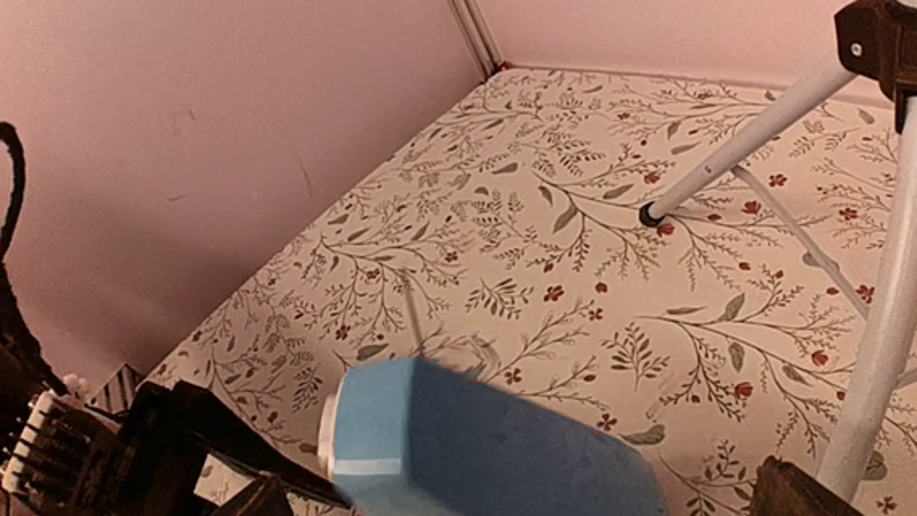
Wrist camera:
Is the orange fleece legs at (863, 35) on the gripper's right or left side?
No orange fleece legs in view, so I can't say.
Give the pixel coordinates of any tripod legs.
(733, 157)
